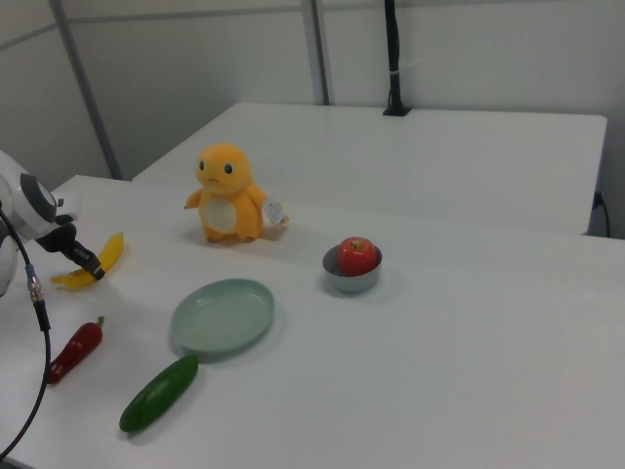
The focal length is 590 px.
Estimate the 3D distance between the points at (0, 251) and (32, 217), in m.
0.383
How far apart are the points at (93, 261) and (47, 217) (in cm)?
21.1
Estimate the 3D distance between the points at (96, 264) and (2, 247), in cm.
60.3
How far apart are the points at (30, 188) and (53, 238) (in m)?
0.170
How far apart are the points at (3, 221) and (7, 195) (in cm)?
3.8
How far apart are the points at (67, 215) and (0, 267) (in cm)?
49.6
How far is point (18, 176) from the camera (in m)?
1.050
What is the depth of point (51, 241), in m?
1.173
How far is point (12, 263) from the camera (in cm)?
67.8
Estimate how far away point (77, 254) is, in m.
1.215
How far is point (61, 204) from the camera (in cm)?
114.5
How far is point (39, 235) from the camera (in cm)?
114.6
